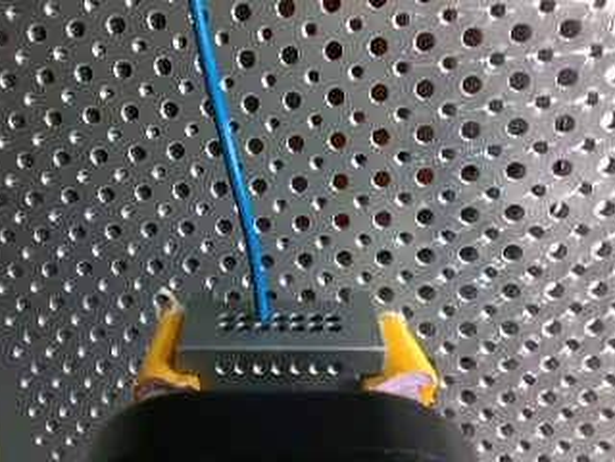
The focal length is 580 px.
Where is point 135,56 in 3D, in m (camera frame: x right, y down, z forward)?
(-0.082, -0.083, 0.274)

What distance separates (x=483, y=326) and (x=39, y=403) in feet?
0.850

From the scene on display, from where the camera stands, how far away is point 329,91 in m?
0.273

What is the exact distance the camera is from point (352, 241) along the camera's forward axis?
0.959ft

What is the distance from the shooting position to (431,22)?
260 millimetres

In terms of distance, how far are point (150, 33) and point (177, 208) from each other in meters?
0.085

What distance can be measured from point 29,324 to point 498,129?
26.9 centimetres

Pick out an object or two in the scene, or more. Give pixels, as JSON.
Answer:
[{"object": "blue cable", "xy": [233, 164]}]

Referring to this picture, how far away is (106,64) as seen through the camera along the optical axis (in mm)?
276

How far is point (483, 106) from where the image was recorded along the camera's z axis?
0.269m

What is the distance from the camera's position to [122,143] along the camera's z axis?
287mm

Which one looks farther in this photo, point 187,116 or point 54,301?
point 54,301

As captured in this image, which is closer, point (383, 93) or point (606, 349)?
point (383, 93)

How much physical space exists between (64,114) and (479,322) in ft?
0.767

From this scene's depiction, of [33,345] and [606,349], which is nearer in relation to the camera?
[606,349]

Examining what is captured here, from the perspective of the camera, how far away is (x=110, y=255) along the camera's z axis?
0.305m

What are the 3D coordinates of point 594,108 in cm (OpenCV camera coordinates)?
(12.6, -5.4, 26.6)

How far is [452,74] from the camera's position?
26.6 cm
